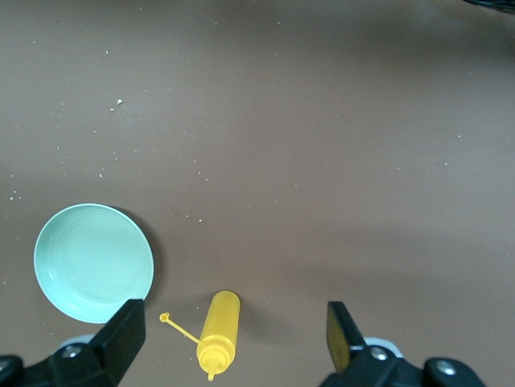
The distance from the fingertips to the mint green plate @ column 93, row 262 is forty-five centimetres.
Looking through the wrist camera, the vertical separation between the gripper's forward line and the yellow squeeze bottle is fourteen centimetres down.
Depth-wise, along the approach, the yellow squeeze bottle lies in front of the fingers by twenty centimetres.
Centering the tool tip on the yellow squeeze bottle calls for a sideways translation of four centimetres left.
